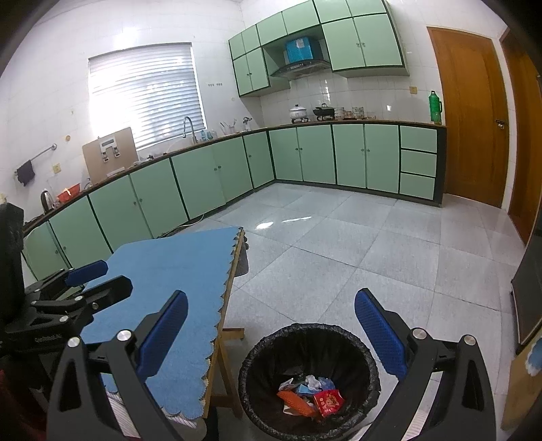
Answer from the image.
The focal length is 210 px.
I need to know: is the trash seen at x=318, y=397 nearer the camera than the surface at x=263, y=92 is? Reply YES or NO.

YES

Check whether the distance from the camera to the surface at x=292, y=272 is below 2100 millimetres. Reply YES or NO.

YES

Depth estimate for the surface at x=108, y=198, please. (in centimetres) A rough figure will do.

That's 133 centimetres.

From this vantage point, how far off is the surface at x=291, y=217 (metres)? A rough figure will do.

Estimated at 1.77 metres.

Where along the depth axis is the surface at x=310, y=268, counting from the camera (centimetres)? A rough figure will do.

Close to 116 centimetres.

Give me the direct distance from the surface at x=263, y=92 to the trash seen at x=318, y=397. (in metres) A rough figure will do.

roughly 3.21 metres

